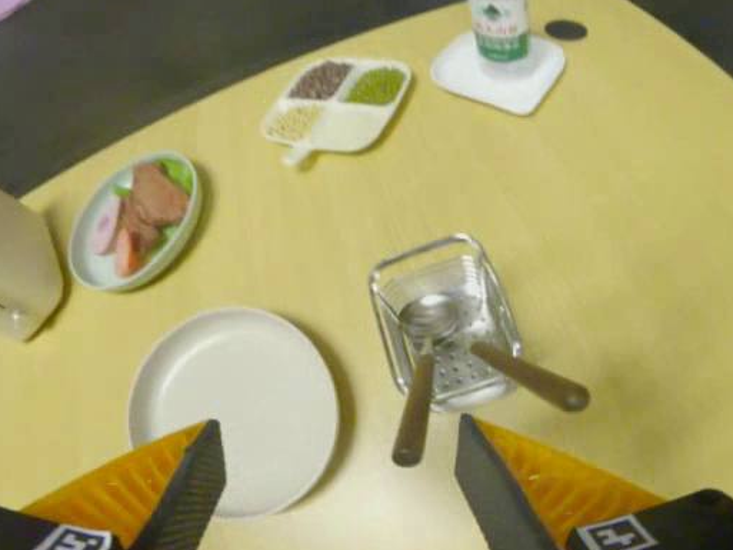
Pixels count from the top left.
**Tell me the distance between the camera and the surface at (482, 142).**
44.3 cm.

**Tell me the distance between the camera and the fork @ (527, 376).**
19.0 cm.

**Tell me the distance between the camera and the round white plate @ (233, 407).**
36.6 cm.

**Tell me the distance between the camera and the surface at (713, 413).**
26.0 cm.

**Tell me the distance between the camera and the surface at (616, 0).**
51.8 cm.

